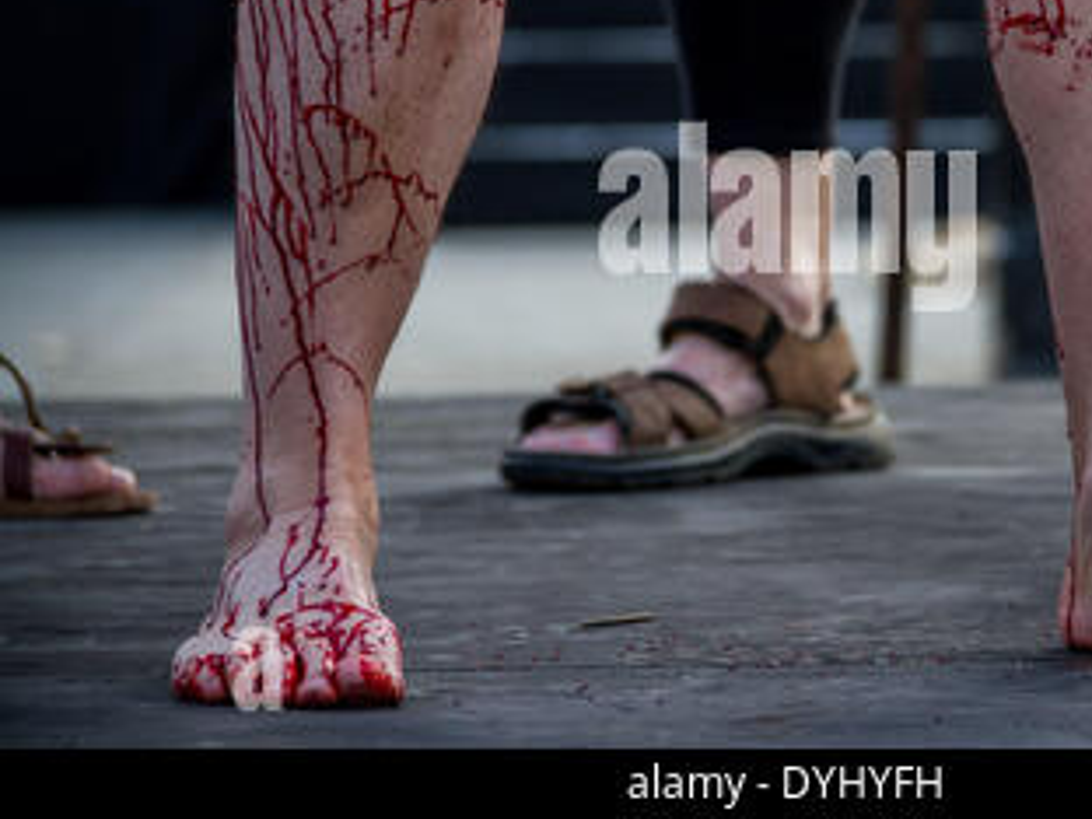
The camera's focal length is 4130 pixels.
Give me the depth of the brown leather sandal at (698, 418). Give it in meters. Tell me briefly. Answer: Roughly 2.88 meters.
